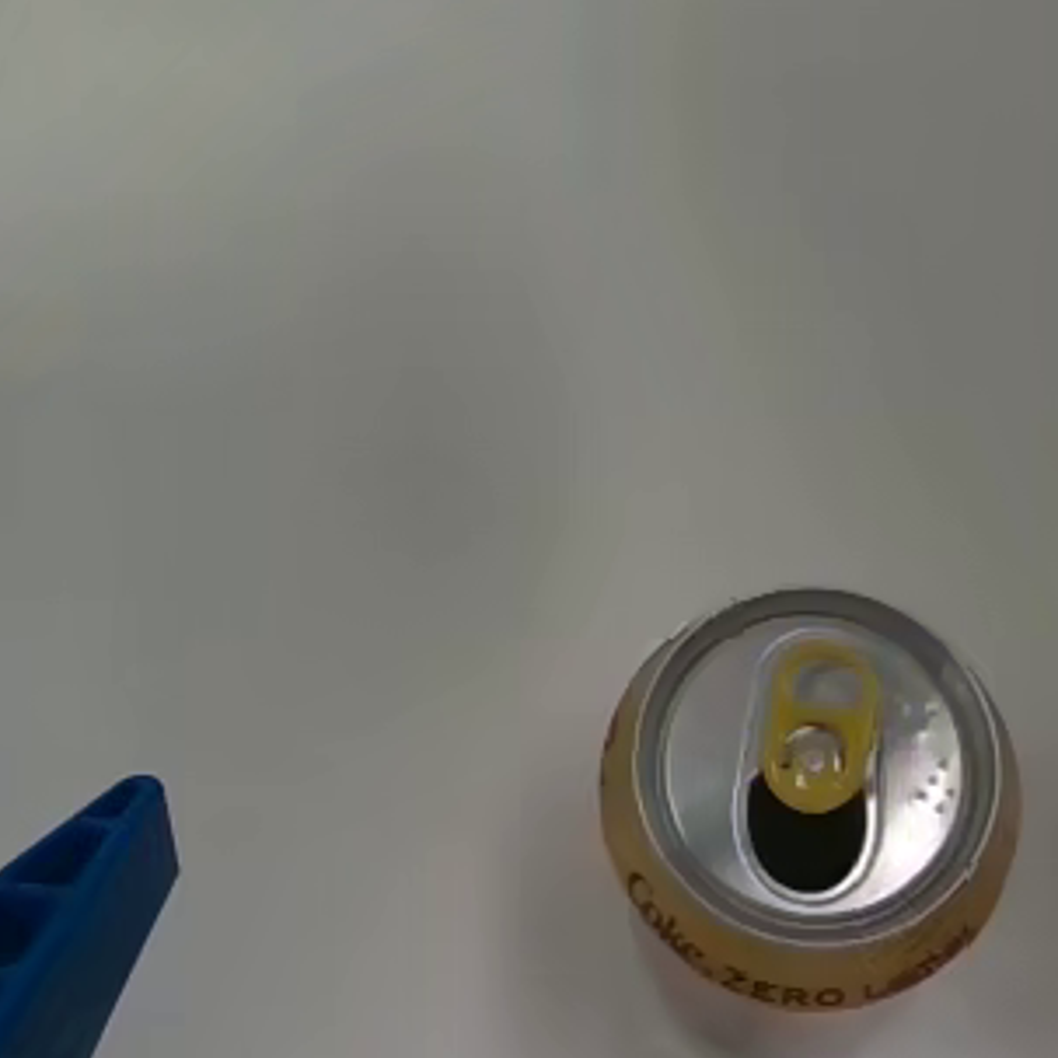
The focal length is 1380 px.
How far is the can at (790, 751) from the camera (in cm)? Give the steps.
Actual span ≈ 6.1 cm
Endpoints: (734, 609), (889, 998)
Span in pixels = √((889 - 734)² + (998 - 609)²) = 419 px
Depth = focal length · actual span / span in pixels = 1380 · 6.1 / 419 = 20.1 cm
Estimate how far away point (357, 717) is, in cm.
33.8
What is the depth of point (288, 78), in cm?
45.2
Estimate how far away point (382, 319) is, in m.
0.400
